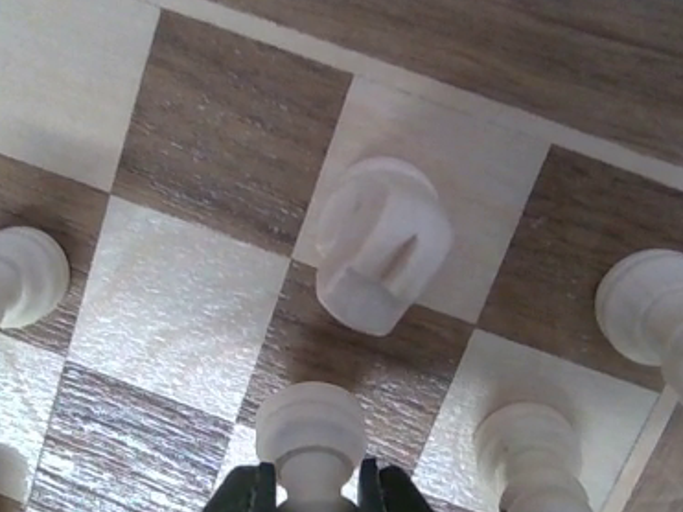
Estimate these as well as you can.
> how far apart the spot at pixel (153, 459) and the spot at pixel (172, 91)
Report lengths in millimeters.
62 millimeters
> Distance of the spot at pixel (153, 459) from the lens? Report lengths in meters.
Close to 0.123 meters.
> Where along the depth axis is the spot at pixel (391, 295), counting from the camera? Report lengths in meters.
About 0.075 meters from the camera.
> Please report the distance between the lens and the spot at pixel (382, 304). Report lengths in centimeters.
Estimated at 7.6 centimeters.
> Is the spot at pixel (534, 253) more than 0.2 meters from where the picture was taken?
Nope
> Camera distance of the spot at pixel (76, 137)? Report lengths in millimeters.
It's about 111 millimeters away.
